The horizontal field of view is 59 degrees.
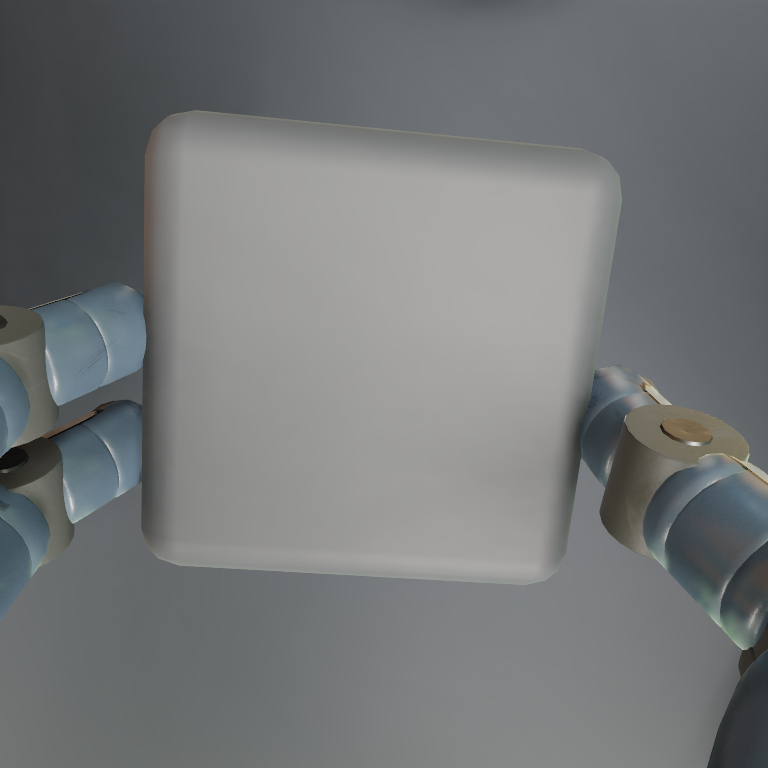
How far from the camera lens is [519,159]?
10.9 centimetres

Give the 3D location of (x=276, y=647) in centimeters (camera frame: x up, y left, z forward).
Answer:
(-20.1, 8.2, 52.2)

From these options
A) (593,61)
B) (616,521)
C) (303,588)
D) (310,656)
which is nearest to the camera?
(616,521)

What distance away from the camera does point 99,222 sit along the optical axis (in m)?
0.366

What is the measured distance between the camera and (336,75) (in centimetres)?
33.7

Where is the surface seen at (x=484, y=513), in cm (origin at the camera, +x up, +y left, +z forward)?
(-2.3, -1.8, 12.1)

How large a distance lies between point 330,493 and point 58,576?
43.9cm

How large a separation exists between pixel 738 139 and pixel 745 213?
4.1 centimetres

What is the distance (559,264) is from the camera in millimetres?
112

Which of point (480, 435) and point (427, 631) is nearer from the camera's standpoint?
point (480, 435)

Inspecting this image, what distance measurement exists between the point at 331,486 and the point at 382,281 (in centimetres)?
3.6

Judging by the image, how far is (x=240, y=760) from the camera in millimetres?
584

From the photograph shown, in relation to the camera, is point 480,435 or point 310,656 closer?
point 480,435

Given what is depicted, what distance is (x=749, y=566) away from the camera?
0.085m

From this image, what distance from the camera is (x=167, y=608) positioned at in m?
0.499

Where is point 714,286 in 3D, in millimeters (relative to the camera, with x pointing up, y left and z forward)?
(57, -192, 397)

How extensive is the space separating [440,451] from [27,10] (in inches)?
12.82

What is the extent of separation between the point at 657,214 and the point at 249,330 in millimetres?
327

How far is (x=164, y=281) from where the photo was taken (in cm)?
11.0

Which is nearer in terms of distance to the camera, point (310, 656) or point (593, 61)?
point (593, 61)

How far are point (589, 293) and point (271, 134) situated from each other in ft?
0.188

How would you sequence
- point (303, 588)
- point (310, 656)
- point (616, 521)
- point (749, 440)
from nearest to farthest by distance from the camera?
point (616, 521) < point (749, 440) < point (303, 588) < point (310, 656)

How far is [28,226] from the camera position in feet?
1.200
